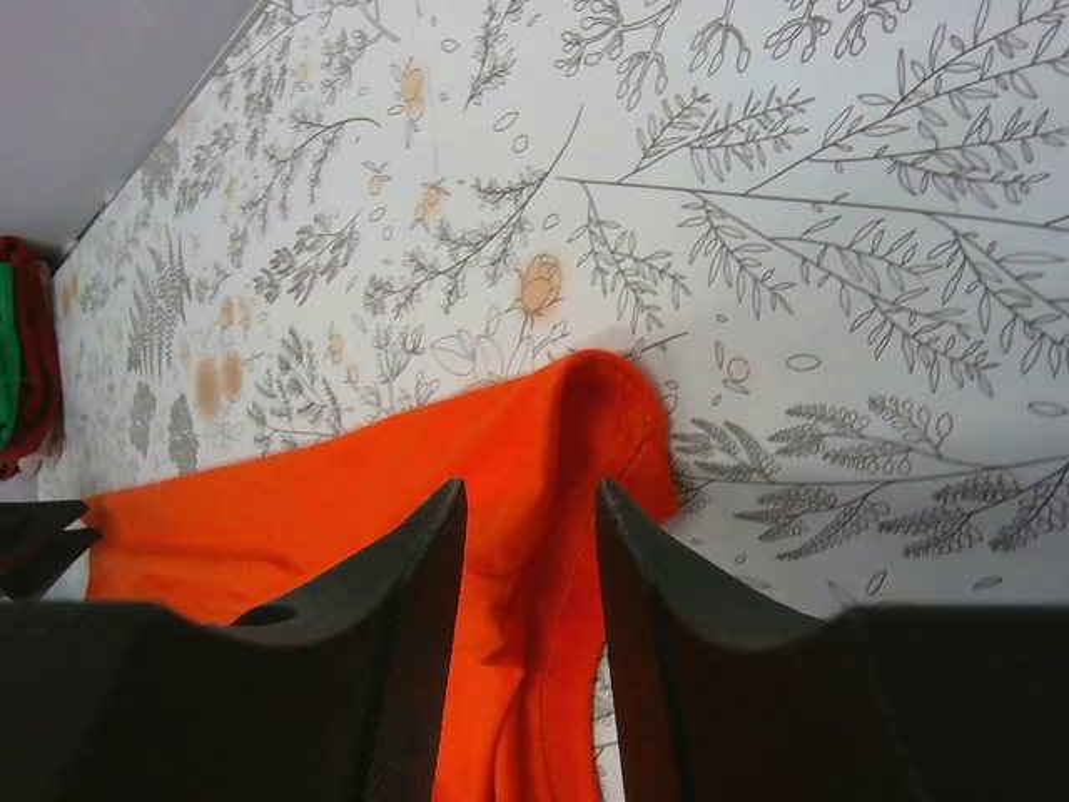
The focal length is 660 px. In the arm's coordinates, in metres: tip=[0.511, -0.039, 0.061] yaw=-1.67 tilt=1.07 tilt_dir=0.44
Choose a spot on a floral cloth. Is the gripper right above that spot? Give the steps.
Floral cloth: pixel (792, 204)
Where the gripper would land: (638, 475)
Gap right in the image ≈ 0.041 m
Gap up in the image ≈ 0.067 m
Image right, in the arm's axes = (cos(yaw), sin(yaw)) = (cos(-1.67), sin(-1.67)) = (-0.099, -0.995)
Image up, in the arm's axes = (-sin(yaw), cos(yaw)) = (0.995, -0.099)
Move = gap right * image right + gap up * image up = 0.041 * (-0.099, -0.995) + 0.067 * (0.995, -0.099) = (0.063, -0.047) m
Goal = tip + move = (0.511, -0.039) + (0.063, -0.047) = (0.574, -0.086) m
Distance to move = sqrt(0.063^2 + (-0.047)^2) = 0.079 m
Lined up (within 0.02 m)? 0.079 >= 0.02, so no
